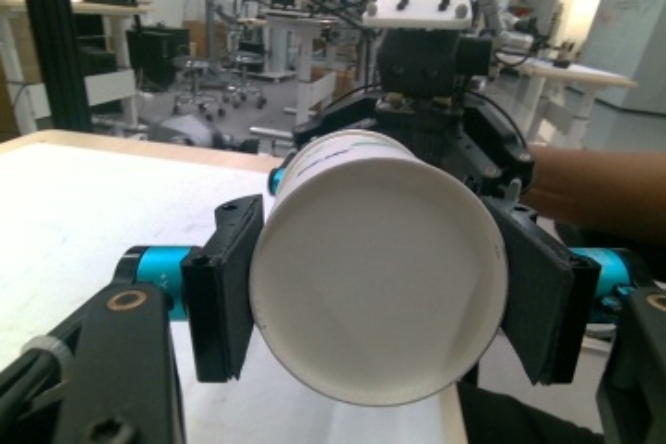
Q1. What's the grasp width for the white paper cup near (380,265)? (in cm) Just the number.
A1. 5.4

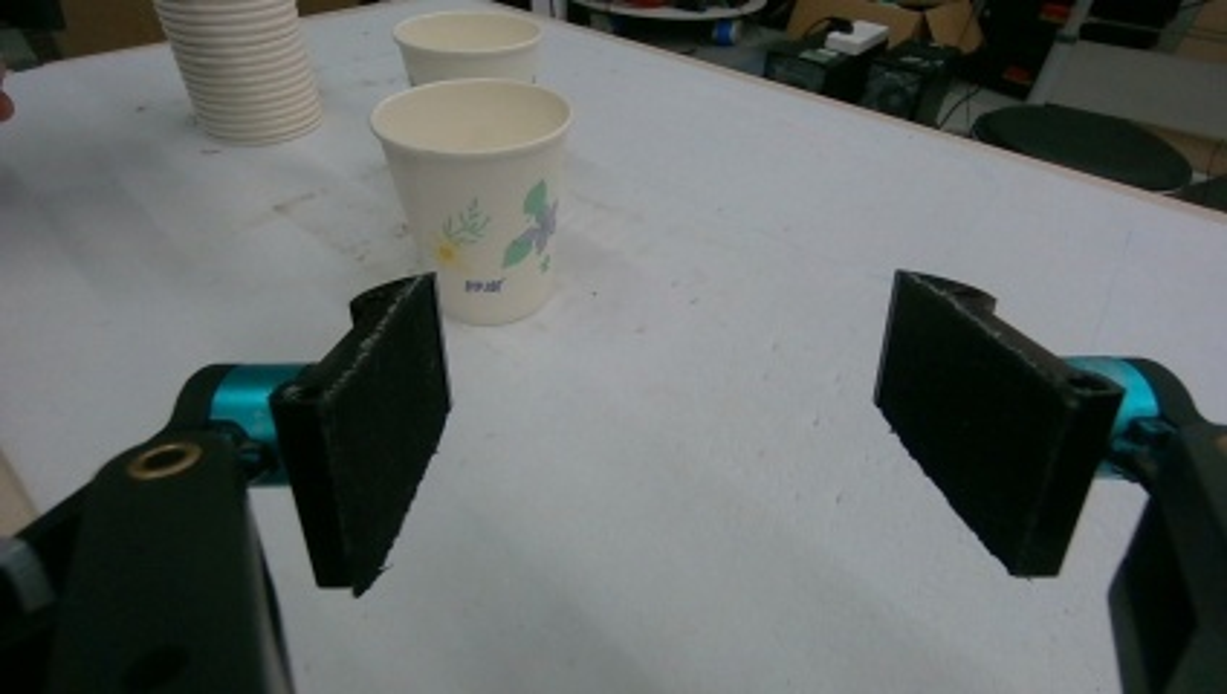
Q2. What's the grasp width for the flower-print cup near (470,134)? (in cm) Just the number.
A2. 5.8

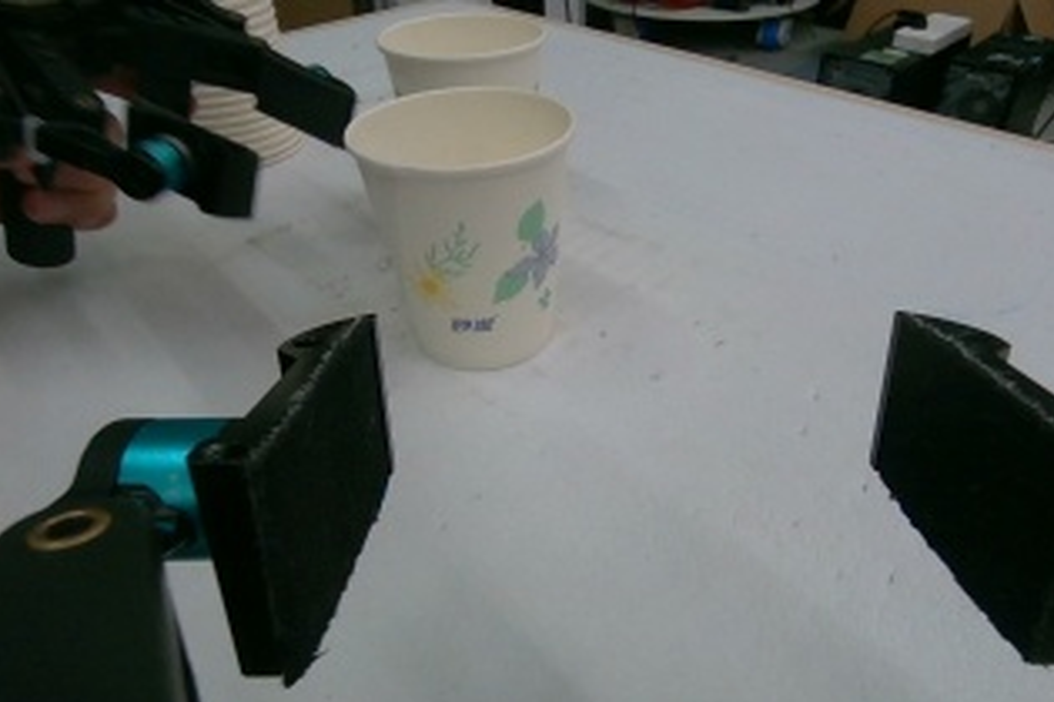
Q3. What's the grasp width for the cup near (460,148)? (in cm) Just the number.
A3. 5.9

